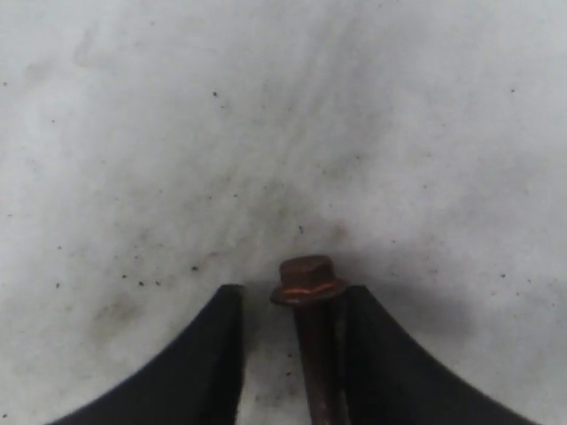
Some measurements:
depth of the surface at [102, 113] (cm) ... 12.5
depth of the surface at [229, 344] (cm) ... 9.1
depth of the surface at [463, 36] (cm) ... 12.1
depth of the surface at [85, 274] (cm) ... 12.4
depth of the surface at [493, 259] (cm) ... 12.0
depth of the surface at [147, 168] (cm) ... 12.4
